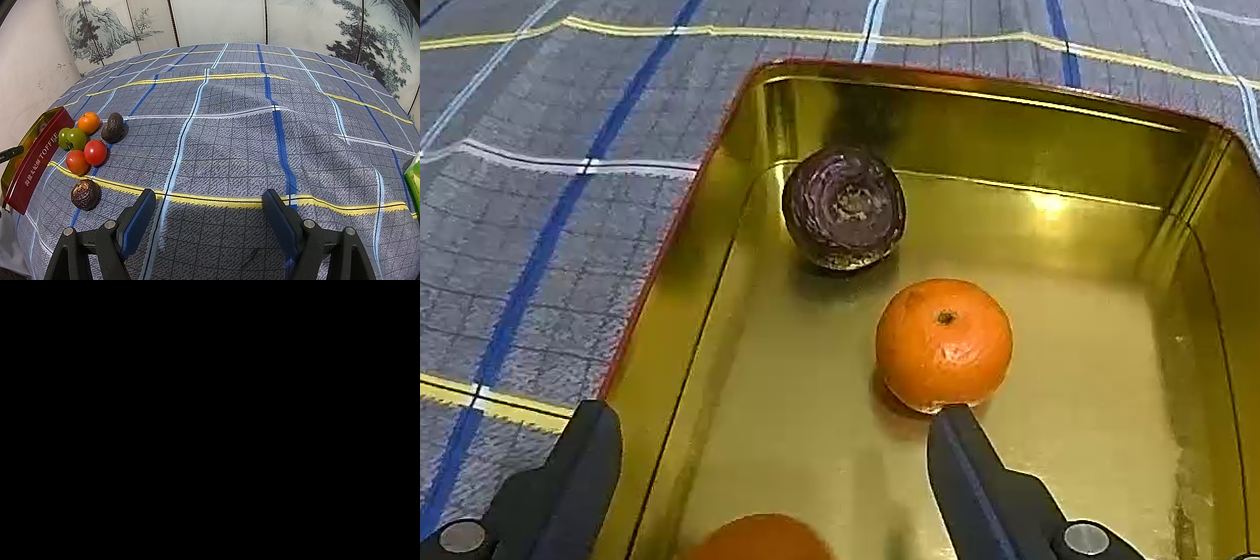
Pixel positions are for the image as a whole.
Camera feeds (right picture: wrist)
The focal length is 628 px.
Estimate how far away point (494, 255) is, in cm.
22.4
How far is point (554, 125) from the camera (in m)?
0.274
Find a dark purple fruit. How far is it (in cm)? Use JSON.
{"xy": [843, 207], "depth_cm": 19.4}
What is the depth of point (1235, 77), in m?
0.267
